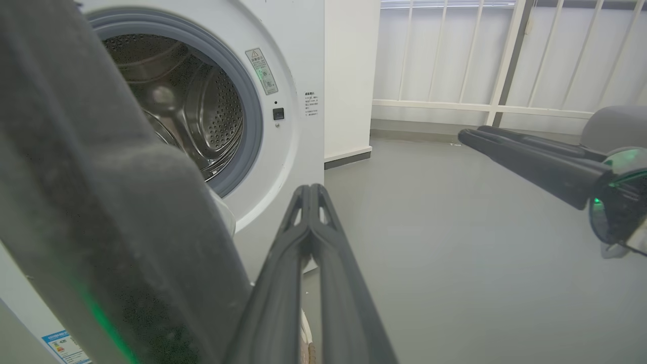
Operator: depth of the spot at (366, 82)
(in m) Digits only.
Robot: 1.250
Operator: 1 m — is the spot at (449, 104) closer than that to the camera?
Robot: No
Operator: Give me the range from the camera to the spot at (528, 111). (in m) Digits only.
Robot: 1.562
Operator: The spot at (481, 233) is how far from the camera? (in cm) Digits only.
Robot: 87.3
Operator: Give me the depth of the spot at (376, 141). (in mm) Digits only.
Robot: 1731
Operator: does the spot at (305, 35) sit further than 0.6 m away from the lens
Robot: No
